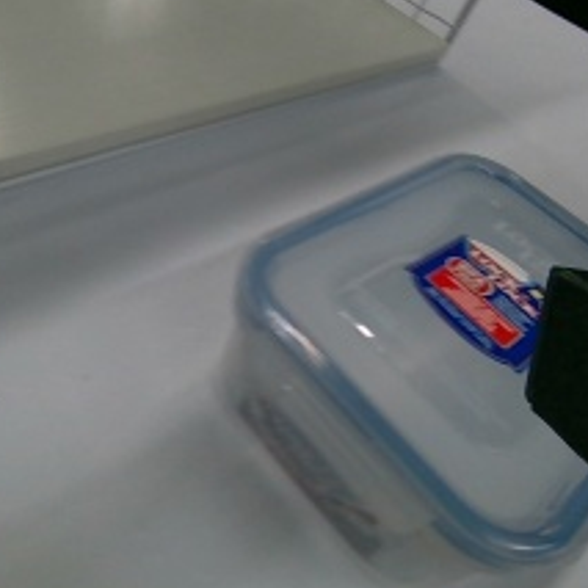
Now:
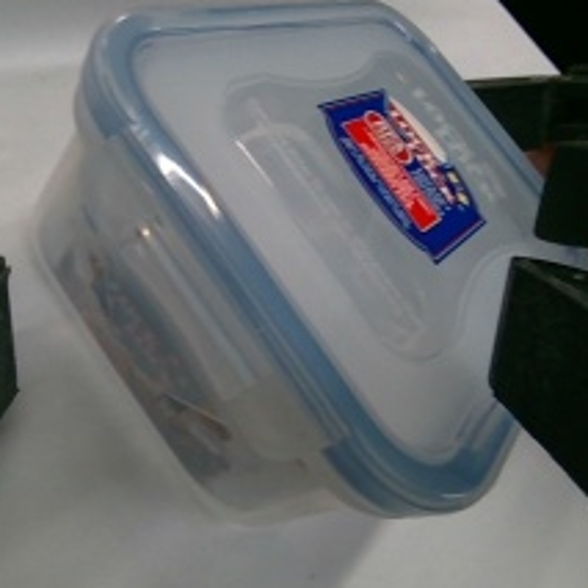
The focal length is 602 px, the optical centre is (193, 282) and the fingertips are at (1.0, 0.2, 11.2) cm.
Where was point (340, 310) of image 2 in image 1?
[431, 422]
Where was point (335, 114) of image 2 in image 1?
[420, 271]
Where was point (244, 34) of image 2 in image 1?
[345, 226]
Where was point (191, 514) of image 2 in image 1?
[362, 583]
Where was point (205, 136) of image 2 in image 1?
[319, 314]
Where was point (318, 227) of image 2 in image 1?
[409, 363]
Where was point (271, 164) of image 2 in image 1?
[369, 323]
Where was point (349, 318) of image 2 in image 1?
[439, 427]
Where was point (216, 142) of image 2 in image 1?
[326, 316]
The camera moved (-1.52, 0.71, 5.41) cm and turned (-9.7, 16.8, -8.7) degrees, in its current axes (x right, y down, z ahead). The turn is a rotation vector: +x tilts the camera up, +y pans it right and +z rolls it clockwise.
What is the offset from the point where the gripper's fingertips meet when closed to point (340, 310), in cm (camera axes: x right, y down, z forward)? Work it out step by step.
In image 1: (431, 422)
Lens distortion: small
With the camera's turn undone = (431, 422) rotated by (9.7, -16.8, 8.7) degrees = (226, 330)
Parallax in x = 226 - 340 = -114 px
Pixels from centre = 226 - 193 = 33 px
Depth = (focal length * move right - pixels from centre * move ahead) / parallax = (602 * (-1.52) - 33 * 5.41) / (-114) = (-915.04 - 178.53) / (-114) = -1093.57 / (-114) = 9.6 cm
Right of the camera = (x - centre x) * depth / focal length = (340 - 193) * 9.6 / 602 = 2.3 cm
Down from the camera = (y - centre y) * depth / focal length = (310 - 282) * 9.6 / 602 = 0.4 cm
From the fingertips = (right, down, depth) - fingertips = (2.3, 0.4, 9.6) - (1.0, 0.2, 11.2) = (1.3, 0.2, -1.6) cm
Would the fingertips close on that exact spot? yes
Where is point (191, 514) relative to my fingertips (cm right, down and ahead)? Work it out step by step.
In image 1: (362, 583)
Lens distortion: small
With the camera's turn undone = (362, 583) rotated by (9.7, -16.8, 8.7) degrees = (141, 465)
Parallax in x = 141 - 191 = -50 px
Pixels from centre = 141 - 193 = -52 px
Depth = (focal length * move right - pixels from centre * move ahead) / parallax = (602 * (-1.52) - (-52) * 5.41) / (-50) = (-915.04 - (-281.32)) / (-50) = -633.72 / (-50) = 12.7 cm
Right of the camera = (x - centre x) * depth / focal length = (191 - 193) * 12.7 / 602 = 0.0 cm
Down from the camera = (y - centre y) * depth / focal length = (514 - 282) * 12.7 / 602 = 4.9 cm
From the fingertips = (right, down, depth) - fingertips = (0.0, 4.9, 12.7) - (1.0, 0.2, 11.2) = (-1.0, 4.7, 1.5) cm
Would the fingertips close on that exact spot? no
